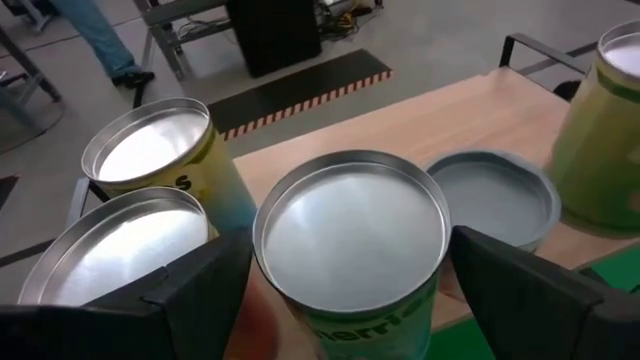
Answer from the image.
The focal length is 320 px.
Estimate how far from the lens the spot at <28, 40> is. Spell it out. Answer: Twelve feet
Which one is deeper in the image, the spot at <557, 22> or the spot at <252, 246>? Answer: The spot at <557, 22>
Estimate how far from the lens the spot at <363, 42> is. Spell it out. Answer: Nine feet
